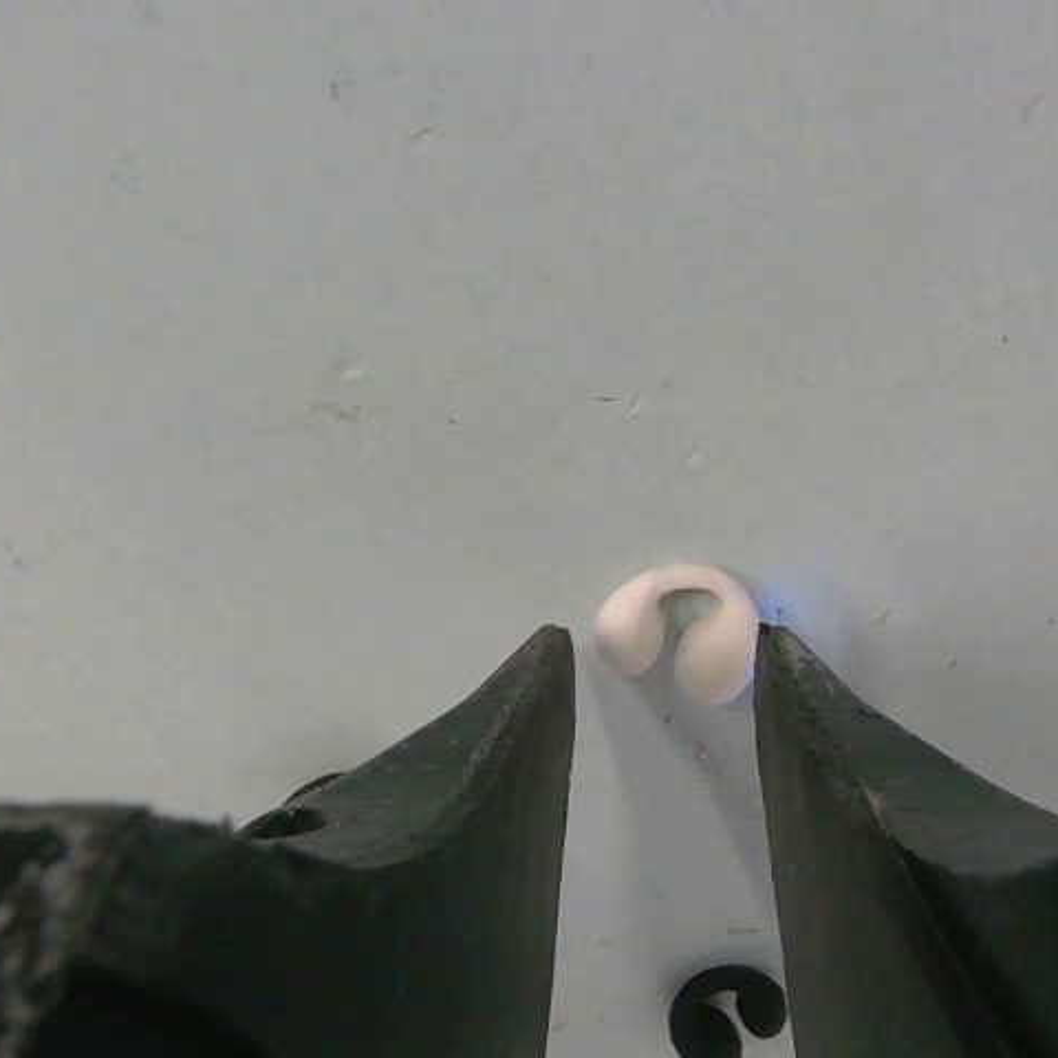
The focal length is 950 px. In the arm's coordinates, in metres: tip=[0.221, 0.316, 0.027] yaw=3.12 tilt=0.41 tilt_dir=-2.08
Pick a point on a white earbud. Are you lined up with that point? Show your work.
White earbud: at (717, 638)
Going straight down, the gripper lands at: (644, 590)
Gap right in the image ≈ 0.012 m
Gap up in the image ≈ -0.011 m
Image right, in the arm's axes = (cos(yaw), sin(yaw)) = (cos(3.12), sin(3.12)) = (-1.000, 0.022)
Image up, in the arm's axes = (-sin(yaw), cos(yaw)) = (-0.022, -1.000)
Move = gap right · image right + gap up · image up = 0.012 · (-1.000, 0.022) + (-0.011) · (-0.022, -1.000) = (-0.012, 0.011) m
New position = tip + move = (0.221, 0.316) + (-0.012, 0.011) = (0.209, 0.327) m
Length of the move = √((-0.012)² + 0.011²) = 0.016 m
Lined up (within 0.02 m)? 0.016 < 0.02, so yes
